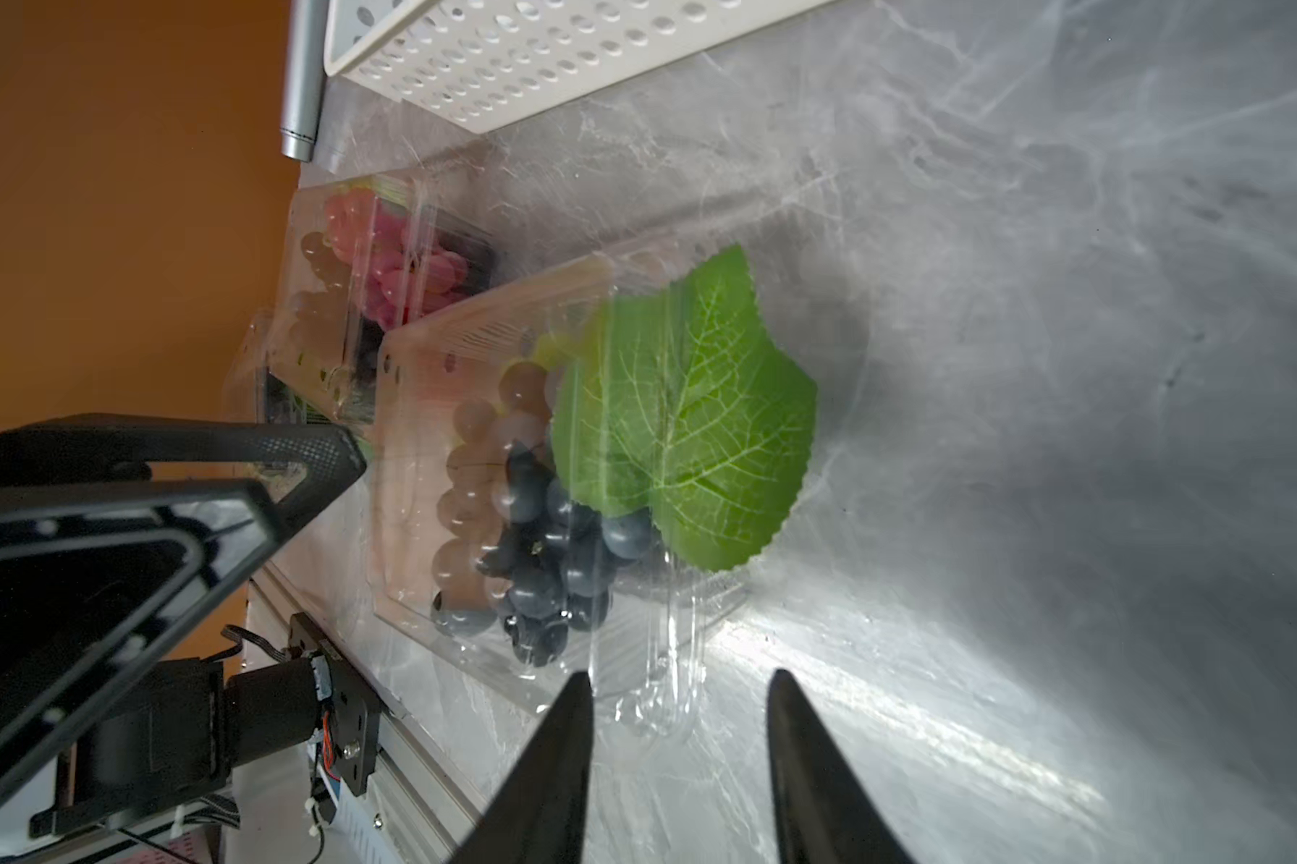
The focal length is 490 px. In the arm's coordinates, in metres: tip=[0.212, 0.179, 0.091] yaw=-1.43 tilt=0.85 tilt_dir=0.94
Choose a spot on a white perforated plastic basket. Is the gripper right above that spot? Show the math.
White perforated plastic basket: pixel (485, 60)
Going straight down, the gripper lands at: (844, 605)
Offset right in the image ≈ -0.146 m
Offset up in the image ≈ 0.220 m
Image right, in the arm's axes = (cos(yaw), sin(yaw)) = (cos(-1.43), sin(-1.43)) = (0.140, -0.990)
Image up, in the arm's axes = (-sin(yaw), cos(yaw)) = (0.990, 0.140)
Move = offset right · image right + offset up · image up = -0.146 · (0.140, -0.990) + 0.220 · (0.990, 0.140) = (0.197, 0.175) m
Target = tip + move = (0.212, 0.179) + (0.197, 0.175) = (0.409, 0.354) m
Distance to move = √(0.197² + 0.175²) = 0.264 m
Lined up (within 0.02 m)? 0.264 ≥ 0.02, so no
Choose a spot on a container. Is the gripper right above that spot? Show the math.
Container: pixel (383, 256)
Going straight down, the gripper lands at: (844, 605)
Offset right in the image ≈ -0.214 m
Offset up in the image ≈ 0.143 m
Image right, in the arm's axes = (cos(yaw), sin(yaw)) = (cos(-1.43), sin(-1.43)) = (0.140, -0.990)
Image up, in the arm's axes = (-sin(yaw), cos(yaw)) = (0.990, 0.140)
Move = offset right · image right + offset up · image up = -0.214 · (0.140, -0.990) + 0.143 · (0.990, 0.140) = (0.112, 0.232) m
Target = tip + move = (0.212, 0.179) + (0.112, 0.232) = (0.324, 0.411) m
Distance to move = √(0.112² + 0.232²) = 0.258 m
Lined up (within 0.02 m)? 0.258 ≥ 0.02, so no
